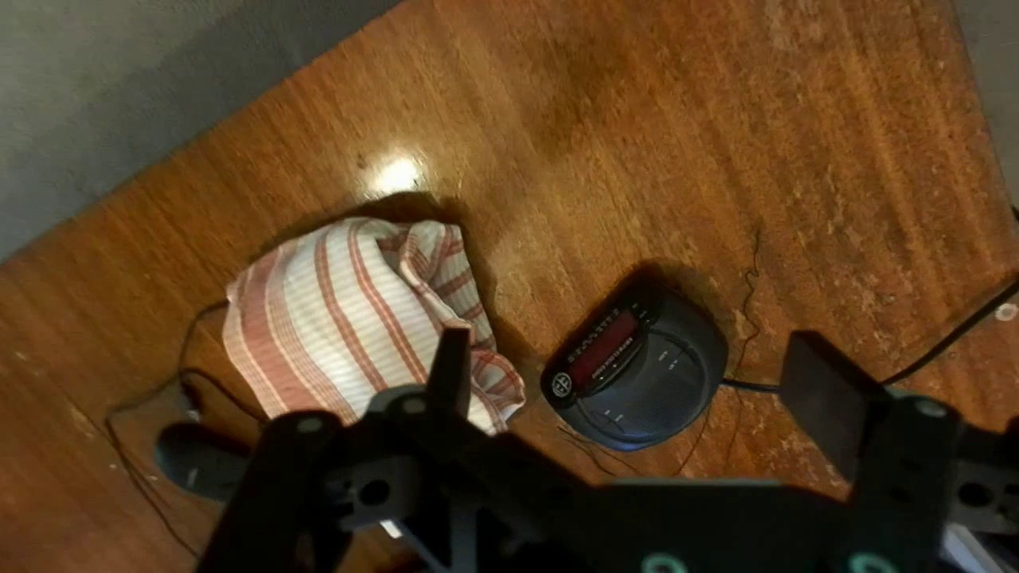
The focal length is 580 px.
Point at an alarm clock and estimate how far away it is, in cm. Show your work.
Pixel: (638, 375)
Edge pixels: (582, 435), (698, 305)
Size in the image = √((698 - 582)² + (435 - 305)²) = 174 px
Actual size ≈ 13.3 cm
Depth = focal length · actual size / size in the image = 580 · 13.3 / 174 = 44.3 cm
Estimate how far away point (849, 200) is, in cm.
42.2
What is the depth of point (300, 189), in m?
0.45
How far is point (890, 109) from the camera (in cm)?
39.9
